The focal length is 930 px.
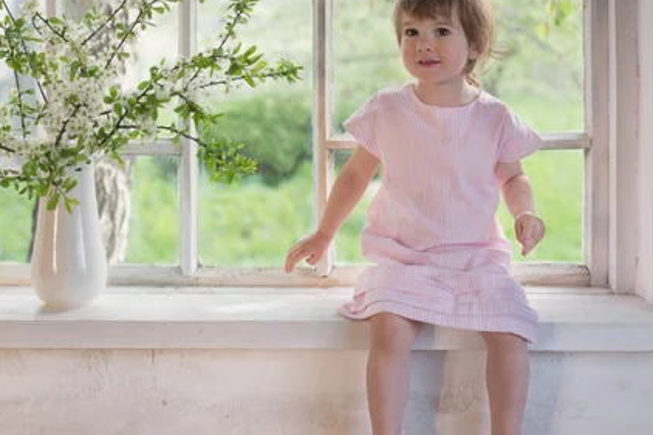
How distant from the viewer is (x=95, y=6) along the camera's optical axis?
1.74 meters

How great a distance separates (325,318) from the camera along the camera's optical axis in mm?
1653

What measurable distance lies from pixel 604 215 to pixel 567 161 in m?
0.13

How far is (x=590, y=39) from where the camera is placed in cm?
186

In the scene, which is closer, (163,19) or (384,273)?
(384,273)

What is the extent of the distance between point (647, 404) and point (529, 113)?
24.3 inches

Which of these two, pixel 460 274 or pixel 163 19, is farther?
pixel 163 19

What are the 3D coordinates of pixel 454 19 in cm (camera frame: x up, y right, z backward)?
(35, 22, -163)

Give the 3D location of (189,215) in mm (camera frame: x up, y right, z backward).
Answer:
(3, -282, -1923)

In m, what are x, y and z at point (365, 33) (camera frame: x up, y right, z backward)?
(0.38, 0.08, -1.92)

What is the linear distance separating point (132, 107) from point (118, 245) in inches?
17.0

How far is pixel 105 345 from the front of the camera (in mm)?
1638

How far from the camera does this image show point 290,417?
5.51ft

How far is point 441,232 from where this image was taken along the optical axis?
1.65 meters

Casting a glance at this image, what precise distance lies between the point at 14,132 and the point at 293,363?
0.77m

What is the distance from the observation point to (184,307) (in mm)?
1751

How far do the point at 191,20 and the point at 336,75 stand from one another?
0.32m

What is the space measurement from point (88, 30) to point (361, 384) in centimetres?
82

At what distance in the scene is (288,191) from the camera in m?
1.94

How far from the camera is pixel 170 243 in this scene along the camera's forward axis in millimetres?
1965
